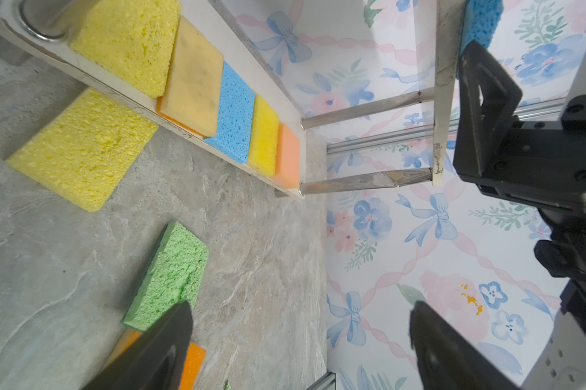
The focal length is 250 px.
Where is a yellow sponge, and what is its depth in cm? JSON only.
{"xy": [79, 156], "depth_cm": 24.6}
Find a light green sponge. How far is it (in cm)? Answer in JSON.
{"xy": [174, 273], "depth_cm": 31.1}
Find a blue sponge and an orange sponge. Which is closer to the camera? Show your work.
Blue sponge: at (485, 3), depth ≈ 14.1 cm
Orange sponge: at (284, 178), depth ≈ 45.9 cm
Compare the depths: 14.1 < 45.9
Answer: blue sponge
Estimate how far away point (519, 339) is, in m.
0.629
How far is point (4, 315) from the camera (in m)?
0.200
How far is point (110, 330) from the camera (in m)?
0.265
